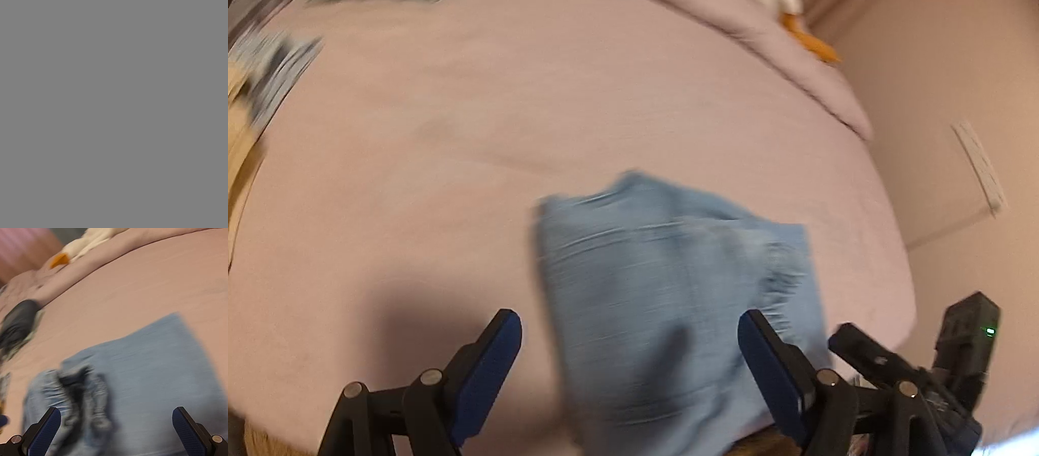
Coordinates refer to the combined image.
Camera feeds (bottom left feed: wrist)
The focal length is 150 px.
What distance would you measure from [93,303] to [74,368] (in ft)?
0.734

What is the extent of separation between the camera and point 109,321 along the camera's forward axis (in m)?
0.311

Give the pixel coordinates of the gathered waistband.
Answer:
(82, 394)

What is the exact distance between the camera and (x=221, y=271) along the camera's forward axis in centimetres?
23.4

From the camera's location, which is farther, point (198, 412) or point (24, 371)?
point (24, 371)

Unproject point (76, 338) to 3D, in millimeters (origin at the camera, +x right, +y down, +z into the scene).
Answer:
(-87, -10, 342)

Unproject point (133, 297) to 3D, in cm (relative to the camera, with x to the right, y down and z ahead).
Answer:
(4.3, -10.0, 32.2)

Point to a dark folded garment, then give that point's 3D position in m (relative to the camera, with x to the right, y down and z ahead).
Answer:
(18, 324), at (-0.381, -0.085, 0.512)

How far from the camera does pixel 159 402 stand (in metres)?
0.160

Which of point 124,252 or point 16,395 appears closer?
point 16,395

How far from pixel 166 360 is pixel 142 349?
0.041 metres

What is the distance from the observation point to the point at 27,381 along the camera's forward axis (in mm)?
368

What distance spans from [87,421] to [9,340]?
1.747 ft

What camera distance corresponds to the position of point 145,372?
0.194 meters

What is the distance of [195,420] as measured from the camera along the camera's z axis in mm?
126

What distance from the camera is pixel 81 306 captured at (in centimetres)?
44.0

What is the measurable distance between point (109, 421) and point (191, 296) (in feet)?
0.803

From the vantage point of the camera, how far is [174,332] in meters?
0.207

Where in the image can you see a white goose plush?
(109, 228)

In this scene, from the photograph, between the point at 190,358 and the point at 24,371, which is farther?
the point at 24,371
